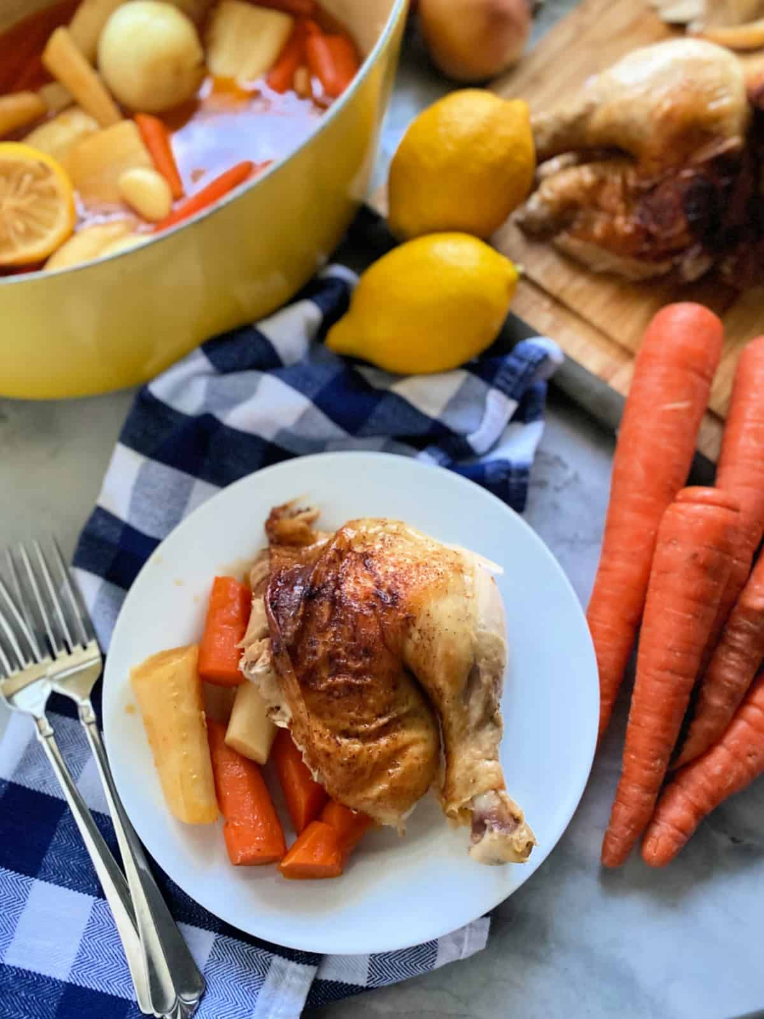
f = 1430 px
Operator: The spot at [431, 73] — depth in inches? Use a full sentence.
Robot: The camera's distance to the spot at [431, 73] comes out to 28.2 inches.
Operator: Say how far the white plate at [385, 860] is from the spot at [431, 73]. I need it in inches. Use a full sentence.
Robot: The white plate at [385, 860] and the spot at [431, 73] sit about 15.4 inches from each other.
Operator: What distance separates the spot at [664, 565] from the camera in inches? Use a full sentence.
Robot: The spot at [664, 565] sits 23.5 inches from the camera.
